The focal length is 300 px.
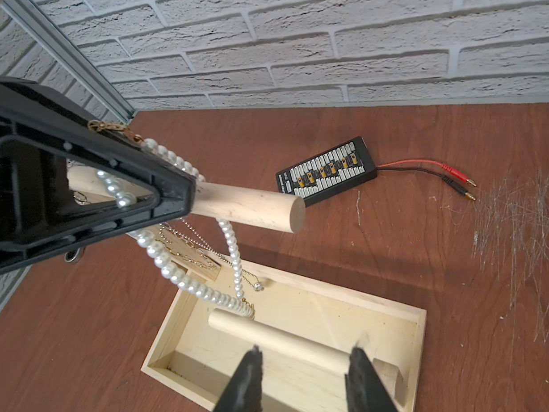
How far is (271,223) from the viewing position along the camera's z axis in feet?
0.48

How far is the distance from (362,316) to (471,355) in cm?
11.0

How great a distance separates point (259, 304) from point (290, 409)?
114 millimetres

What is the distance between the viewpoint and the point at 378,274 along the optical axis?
1.158 ft

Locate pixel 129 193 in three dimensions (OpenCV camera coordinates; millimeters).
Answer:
(-66, -6, 146)

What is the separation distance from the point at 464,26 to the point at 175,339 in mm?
526

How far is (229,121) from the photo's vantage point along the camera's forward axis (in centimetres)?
60.4

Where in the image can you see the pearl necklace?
(157, 254)

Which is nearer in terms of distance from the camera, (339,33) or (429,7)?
(429,7)

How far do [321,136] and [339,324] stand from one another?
278 mm

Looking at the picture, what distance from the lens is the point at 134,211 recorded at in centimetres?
14.2

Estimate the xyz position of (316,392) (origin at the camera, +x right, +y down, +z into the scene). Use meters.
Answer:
(0.047, 0.184, 0.322)

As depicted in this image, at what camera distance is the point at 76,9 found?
60.4 cm

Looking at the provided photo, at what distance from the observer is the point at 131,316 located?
47.3 cm

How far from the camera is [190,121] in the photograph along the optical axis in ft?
2.15

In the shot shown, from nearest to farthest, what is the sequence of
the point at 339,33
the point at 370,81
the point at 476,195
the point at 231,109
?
the point at 476,195
the point at 339,33
the point at 370,81
the point at 231,109

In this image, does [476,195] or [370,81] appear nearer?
[476,195]

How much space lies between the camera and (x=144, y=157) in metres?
0.13
